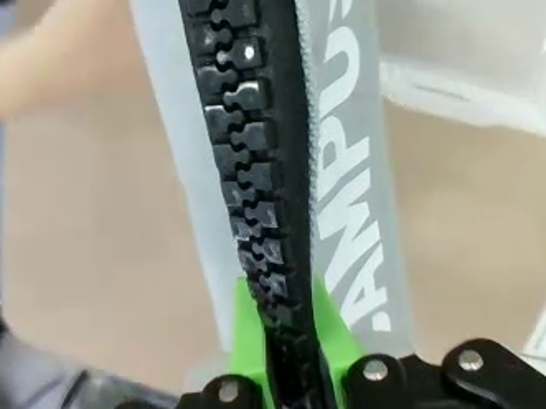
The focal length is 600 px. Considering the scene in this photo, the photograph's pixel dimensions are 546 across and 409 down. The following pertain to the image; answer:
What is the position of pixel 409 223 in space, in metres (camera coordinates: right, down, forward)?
(0.131, 0.019, 0.566)

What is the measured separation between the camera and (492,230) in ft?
1.831

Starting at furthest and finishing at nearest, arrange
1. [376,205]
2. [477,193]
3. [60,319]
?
[60,319], [477,193], [376,205]

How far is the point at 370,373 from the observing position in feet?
0.355

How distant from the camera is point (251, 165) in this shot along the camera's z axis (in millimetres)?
110

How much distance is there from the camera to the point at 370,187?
165mm

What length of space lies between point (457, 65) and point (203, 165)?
0.416 meters

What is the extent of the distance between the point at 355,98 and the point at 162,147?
0.438 m

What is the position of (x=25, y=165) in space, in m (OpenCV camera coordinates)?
(-0.262, -0.037, 0.597)

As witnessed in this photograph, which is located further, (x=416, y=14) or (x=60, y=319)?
(x=60, y=319)

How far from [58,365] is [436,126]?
1696 mm

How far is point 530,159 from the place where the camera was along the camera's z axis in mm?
524

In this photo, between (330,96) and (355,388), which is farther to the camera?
(330,96)

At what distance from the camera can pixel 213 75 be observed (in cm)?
10.7

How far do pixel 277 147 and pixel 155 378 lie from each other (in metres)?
0.639

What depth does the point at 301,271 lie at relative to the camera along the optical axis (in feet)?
0.386

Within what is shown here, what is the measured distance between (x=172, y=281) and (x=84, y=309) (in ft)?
0.399

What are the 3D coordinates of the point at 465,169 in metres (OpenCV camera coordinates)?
(0.179, -0.031, 0.537)

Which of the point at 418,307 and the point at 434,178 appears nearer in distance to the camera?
the point at 434,178

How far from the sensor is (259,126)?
0.350 ft

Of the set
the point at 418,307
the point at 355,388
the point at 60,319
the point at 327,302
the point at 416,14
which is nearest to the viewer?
the point at 355,388

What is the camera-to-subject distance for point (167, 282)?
63.1 centimetres

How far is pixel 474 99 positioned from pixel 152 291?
1.267ft
